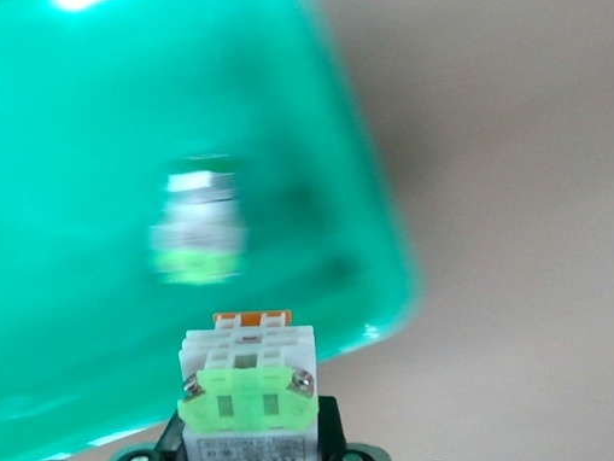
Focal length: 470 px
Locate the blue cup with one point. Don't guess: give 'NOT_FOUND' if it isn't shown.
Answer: NOT_FOUND
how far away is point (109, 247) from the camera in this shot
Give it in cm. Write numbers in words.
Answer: twenty-seven centimetres
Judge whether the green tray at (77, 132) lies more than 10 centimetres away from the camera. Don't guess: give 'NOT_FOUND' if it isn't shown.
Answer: yes
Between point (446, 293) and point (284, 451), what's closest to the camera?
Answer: point (284, 451)
